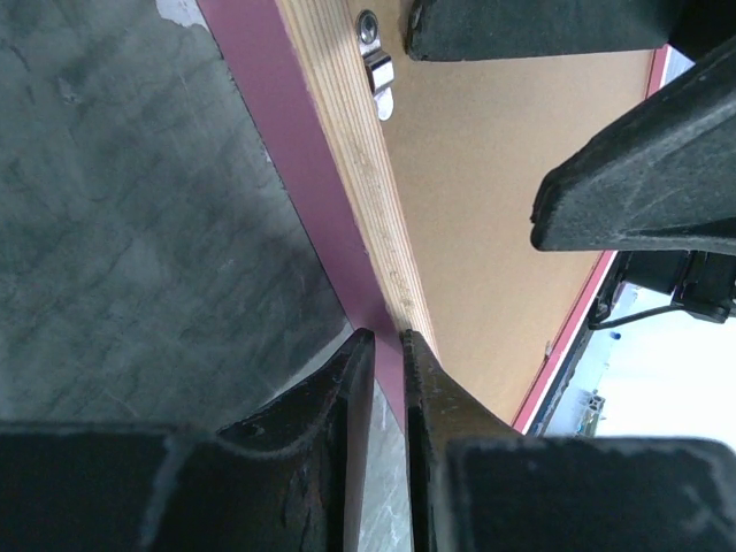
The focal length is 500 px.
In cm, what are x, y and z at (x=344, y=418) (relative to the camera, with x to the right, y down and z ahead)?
(-0.4, 2.5, 8.6)

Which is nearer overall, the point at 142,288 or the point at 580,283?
the point at 142,288

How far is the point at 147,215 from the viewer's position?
9.2 cm

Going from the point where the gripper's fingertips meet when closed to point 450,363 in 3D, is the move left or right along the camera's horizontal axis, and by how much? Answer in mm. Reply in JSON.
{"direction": "right", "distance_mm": 30}

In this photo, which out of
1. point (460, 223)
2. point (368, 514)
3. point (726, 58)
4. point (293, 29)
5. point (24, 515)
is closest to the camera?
point (24, 515)

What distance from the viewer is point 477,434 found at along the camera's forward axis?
0.07 metres

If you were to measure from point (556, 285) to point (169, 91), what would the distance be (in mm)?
289

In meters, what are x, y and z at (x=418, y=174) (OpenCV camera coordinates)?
(0.016, -0.032, 0.155)

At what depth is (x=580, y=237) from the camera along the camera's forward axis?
0.230 feet

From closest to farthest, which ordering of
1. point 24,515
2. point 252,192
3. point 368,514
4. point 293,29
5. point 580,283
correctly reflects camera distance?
1. point 24,515
2. point 293,29
3. point 252,192
4. point 368,514
5. point 580,283

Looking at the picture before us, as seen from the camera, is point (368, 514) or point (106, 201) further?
point (368, 514)

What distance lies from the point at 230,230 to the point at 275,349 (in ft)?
0.12

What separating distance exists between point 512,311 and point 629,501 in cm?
24.5

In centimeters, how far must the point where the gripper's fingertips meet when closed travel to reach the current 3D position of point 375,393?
4.4

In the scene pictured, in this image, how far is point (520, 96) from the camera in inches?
7.76

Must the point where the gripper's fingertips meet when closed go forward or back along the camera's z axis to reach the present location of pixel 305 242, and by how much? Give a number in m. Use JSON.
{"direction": "back", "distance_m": 0.021}

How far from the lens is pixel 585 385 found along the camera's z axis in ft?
2.51

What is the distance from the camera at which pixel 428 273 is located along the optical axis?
0.586 feet

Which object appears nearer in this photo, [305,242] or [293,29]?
[293,29]

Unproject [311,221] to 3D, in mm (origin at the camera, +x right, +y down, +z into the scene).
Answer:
(-14, -13, 122)

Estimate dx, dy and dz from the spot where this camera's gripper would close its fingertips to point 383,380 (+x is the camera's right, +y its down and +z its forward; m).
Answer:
(0.000, 0.018, 0.025)

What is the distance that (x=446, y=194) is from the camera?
0.17 meters

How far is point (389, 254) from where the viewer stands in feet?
0.41

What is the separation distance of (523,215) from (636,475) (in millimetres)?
223

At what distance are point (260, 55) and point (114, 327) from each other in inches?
2.19

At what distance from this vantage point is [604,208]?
0.216 feet

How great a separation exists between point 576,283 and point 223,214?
0.33 m
